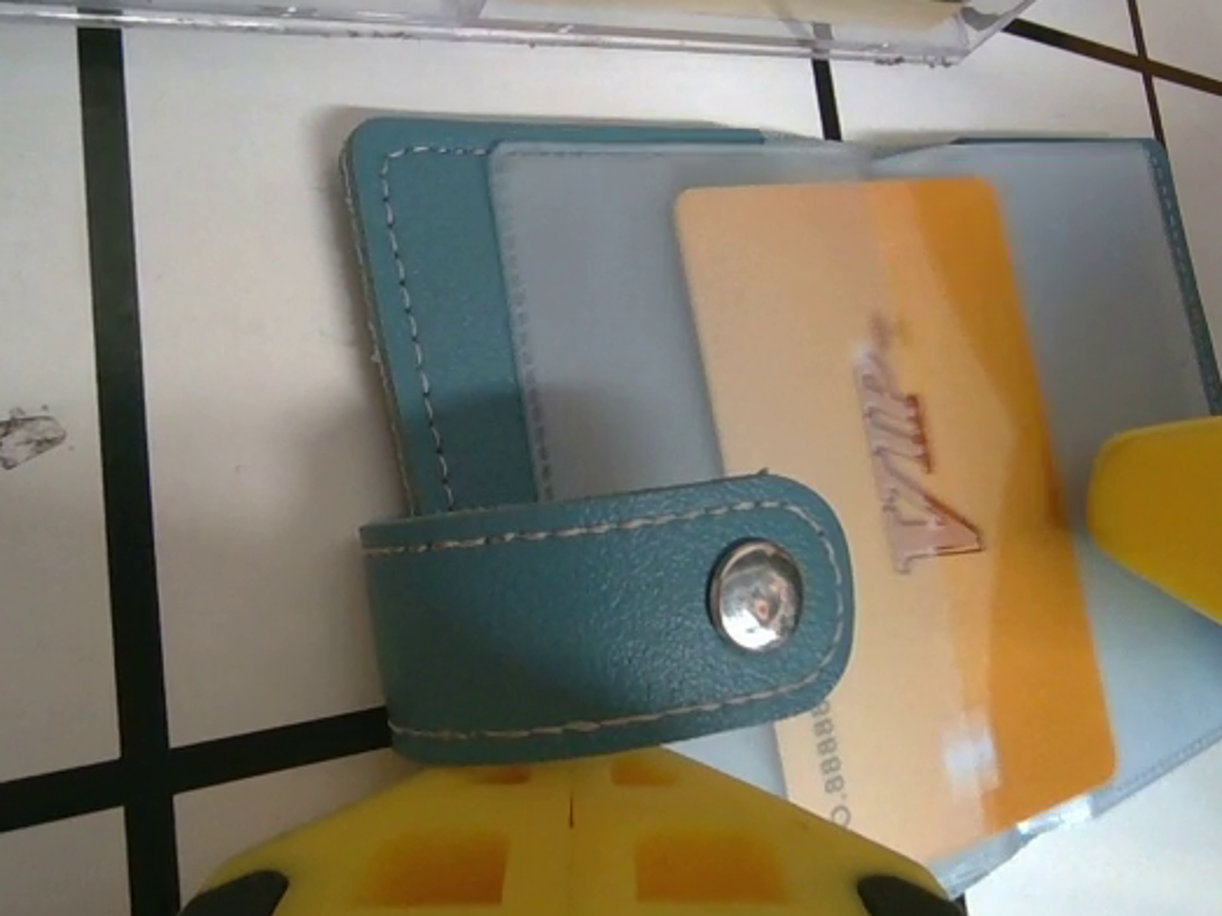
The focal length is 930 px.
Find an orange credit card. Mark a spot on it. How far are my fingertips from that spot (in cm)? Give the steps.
Where the fingertips would meet: at (572, 772), depth ≈ 9.4 cm
Orange credit card: at (856, 307), depth ≈ 11.8 cm
Forward = object depth - fingertip depth = 11.8 - 9.4 = 2.4 cm
Right of the fingertips ≈ 3.7 cm
Down from the fingertips ≈ -5.1 cm
Distance = √(forward² + right² + down²) = √(2.4² + 3.7² + (-5.1)²) = 6.7 cm
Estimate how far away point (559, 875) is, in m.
0.064
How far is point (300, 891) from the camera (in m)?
0.062
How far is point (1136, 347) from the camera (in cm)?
14.6
